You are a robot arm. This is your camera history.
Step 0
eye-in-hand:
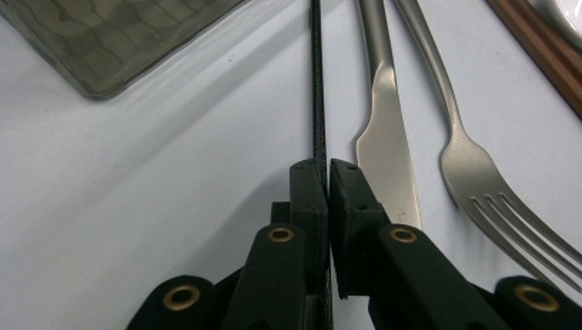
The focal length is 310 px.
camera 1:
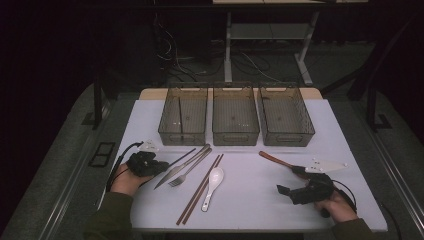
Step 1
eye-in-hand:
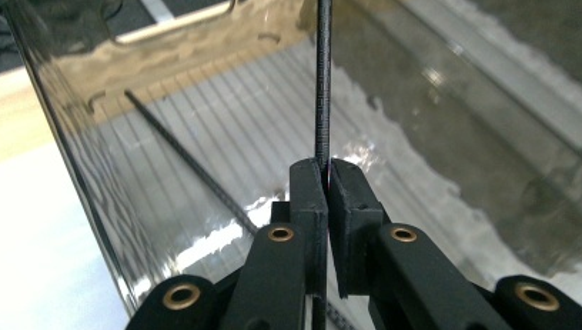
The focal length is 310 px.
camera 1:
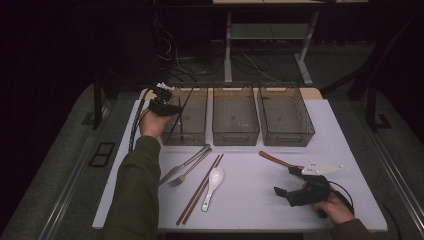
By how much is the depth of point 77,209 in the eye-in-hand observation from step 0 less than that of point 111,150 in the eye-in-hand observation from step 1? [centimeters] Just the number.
8.4
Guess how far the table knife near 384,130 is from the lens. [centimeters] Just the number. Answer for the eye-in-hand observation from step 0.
12.6
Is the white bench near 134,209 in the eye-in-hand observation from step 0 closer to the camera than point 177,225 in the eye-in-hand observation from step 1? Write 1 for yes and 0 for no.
1
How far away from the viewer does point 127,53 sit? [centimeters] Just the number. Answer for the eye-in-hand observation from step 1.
20.1
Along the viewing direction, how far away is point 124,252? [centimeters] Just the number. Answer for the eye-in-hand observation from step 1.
10.8
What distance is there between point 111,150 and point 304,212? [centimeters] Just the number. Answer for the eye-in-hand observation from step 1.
16.5
